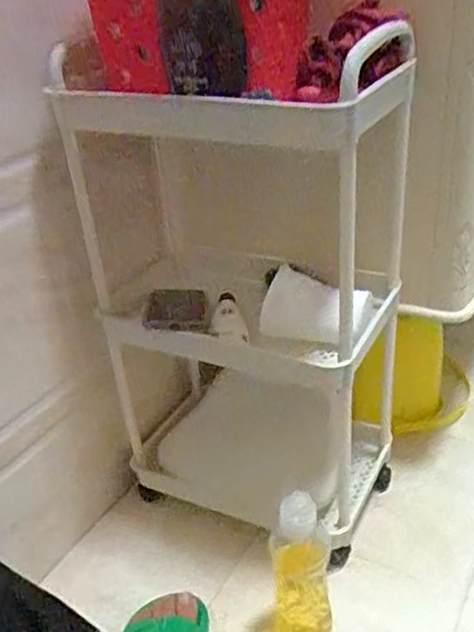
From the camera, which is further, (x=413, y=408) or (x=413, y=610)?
(x=413, y=408)

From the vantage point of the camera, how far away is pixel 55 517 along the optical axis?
0.898 metres

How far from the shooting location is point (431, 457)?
1039 mm

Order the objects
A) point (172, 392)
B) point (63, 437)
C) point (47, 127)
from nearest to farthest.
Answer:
1. point (47, 127)
2. point (63, 437)
3. point (172, 392)

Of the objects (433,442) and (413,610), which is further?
(433,442)

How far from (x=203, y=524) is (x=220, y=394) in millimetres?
210

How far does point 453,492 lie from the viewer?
3.203ft

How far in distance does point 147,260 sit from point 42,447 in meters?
0.297

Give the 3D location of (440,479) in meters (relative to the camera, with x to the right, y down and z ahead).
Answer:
(0.325, 0.261, 1.000)

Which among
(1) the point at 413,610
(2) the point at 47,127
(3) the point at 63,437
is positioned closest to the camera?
(2) the point at 47,127

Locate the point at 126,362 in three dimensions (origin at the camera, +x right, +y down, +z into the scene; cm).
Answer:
(-16.4, 6.9, 95.1)

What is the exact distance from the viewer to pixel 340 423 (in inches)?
30.59

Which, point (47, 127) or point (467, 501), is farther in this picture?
point (467, 501)

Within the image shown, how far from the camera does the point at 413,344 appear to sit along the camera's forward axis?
105.5 centimetres

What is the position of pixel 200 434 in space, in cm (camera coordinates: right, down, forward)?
(-5.8, 18.8, 101.1)

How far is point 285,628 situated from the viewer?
0.775 metres

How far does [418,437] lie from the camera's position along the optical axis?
1068 mm

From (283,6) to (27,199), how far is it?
358 mm

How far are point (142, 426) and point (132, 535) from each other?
170 mm

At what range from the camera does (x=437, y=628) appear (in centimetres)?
78.8

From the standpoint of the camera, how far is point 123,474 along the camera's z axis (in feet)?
3.285

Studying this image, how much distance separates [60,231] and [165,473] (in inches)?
15.84

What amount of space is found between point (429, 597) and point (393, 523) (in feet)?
0.432
